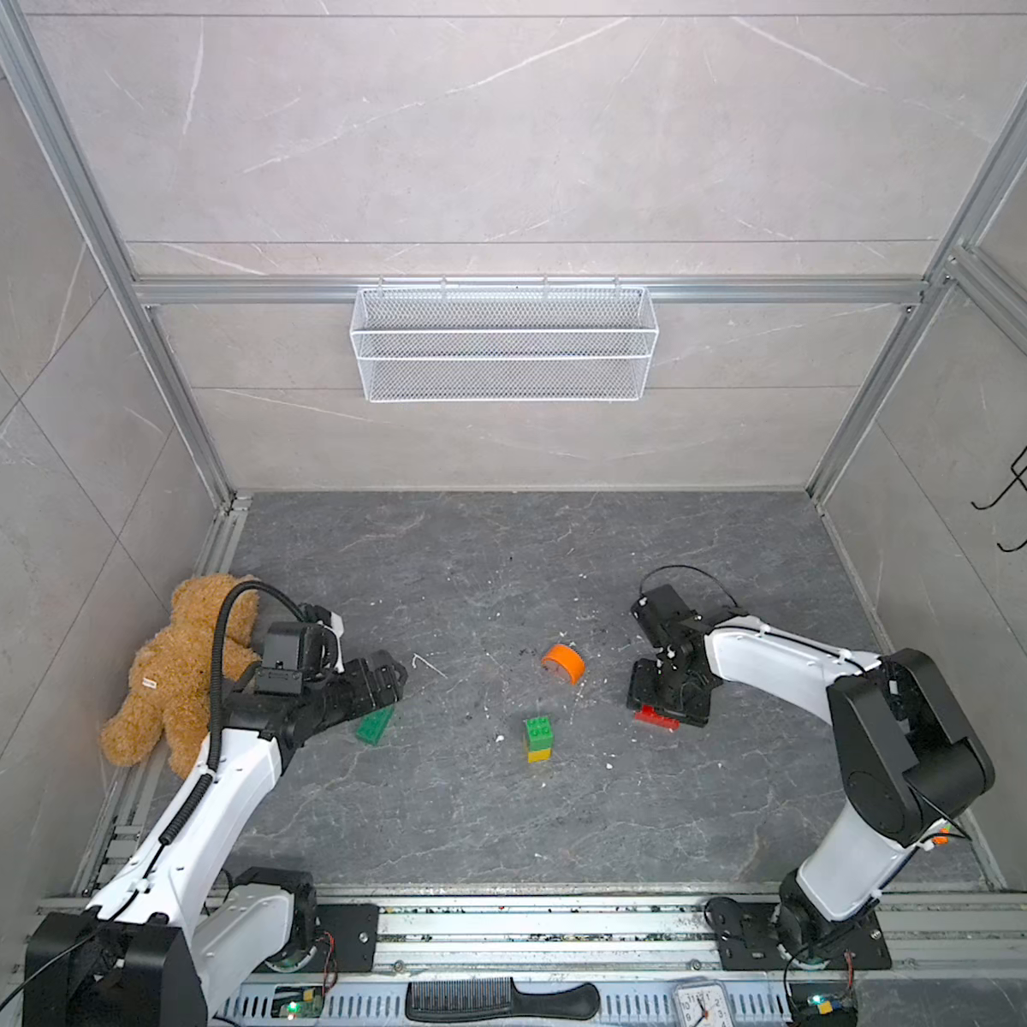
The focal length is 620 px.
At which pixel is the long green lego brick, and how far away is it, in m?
(371, 727), 0.907 m
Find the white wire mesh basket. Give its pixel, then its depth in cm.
(404, 354), 95.6 cm
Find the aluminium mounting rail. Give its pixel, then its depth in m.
(970, 934), 0.766 m
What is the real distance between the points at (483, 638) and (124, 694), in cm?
53.2
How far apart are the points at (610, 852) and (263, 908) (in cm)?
43.5
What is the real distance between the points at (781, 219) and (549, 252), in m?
0.326
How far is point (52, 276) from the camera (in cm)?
81.6
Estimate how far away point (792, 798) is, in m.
0.864
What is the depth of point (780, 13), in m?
0.705
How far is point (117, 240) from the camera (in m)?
0.877
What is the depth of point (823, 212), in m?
0.873
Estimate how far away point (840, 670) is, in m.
0.530
